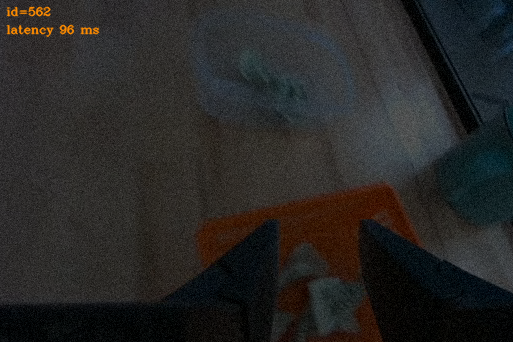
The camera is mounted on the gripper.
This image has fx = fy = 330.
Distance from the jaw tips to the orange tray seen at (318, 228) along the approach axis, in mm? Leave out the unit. 134
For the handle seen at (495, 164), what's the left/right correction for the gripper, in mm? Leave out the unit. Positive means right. 165
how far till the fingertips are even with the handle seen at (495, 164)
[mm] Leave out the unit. 182
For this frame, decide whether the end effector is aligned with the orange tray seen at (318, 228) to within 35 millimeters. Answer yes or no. No
